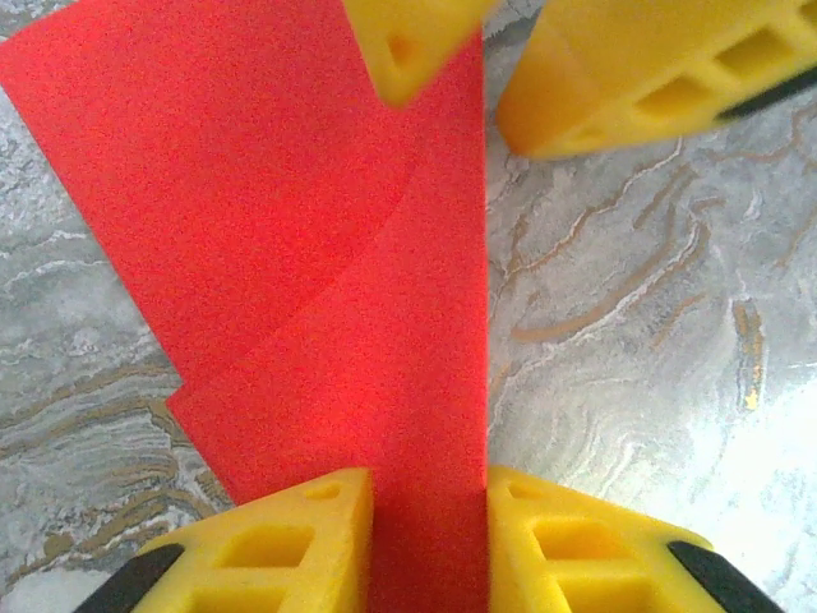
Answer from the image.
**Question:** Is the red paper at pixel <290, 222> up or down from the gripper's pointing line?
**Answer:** up

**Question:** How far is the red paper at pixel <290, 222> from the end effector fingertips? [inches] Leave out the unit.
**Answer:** 2.6

